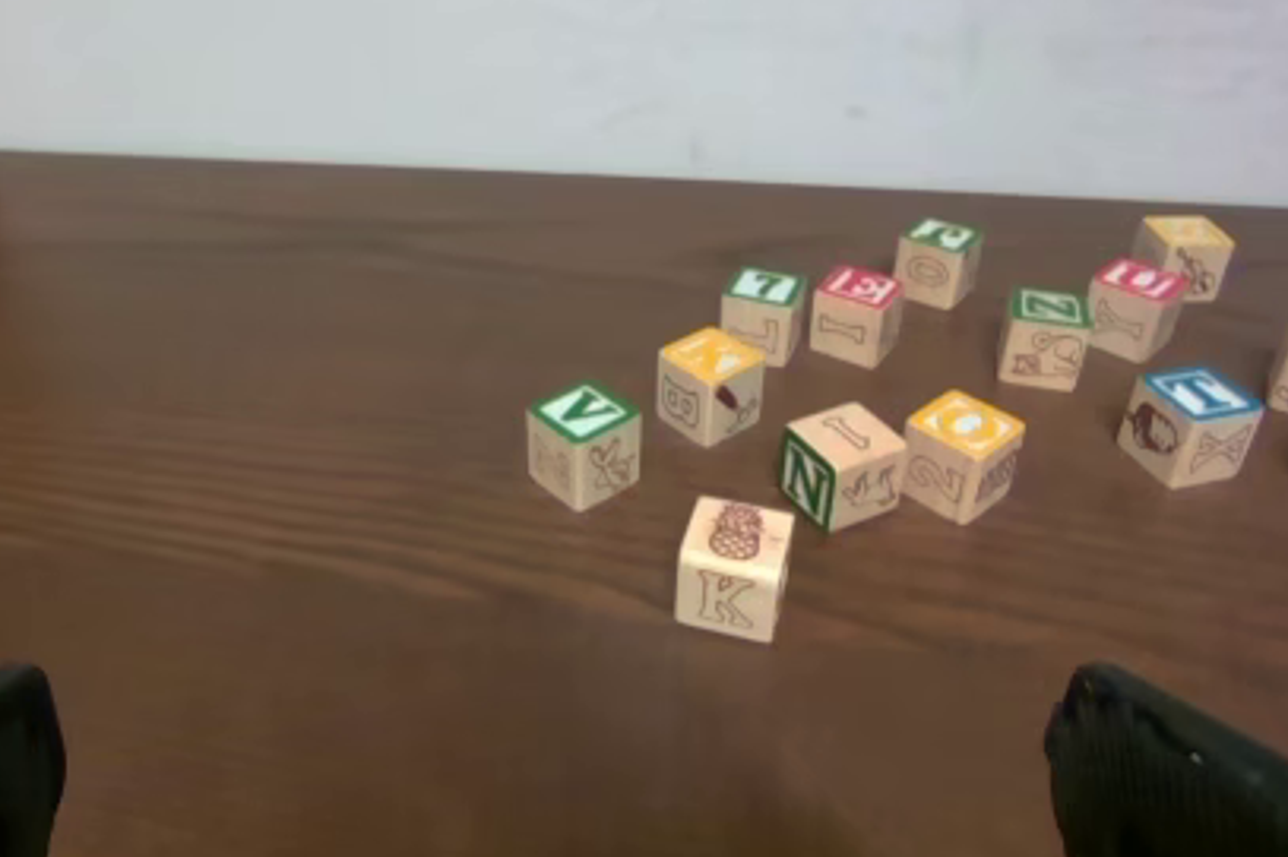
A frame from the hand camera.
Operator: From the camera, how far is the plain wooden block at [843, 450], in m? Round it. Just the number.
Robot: 0.34
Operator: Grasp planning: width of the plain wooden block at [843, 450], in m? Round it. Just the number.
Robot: 0.04
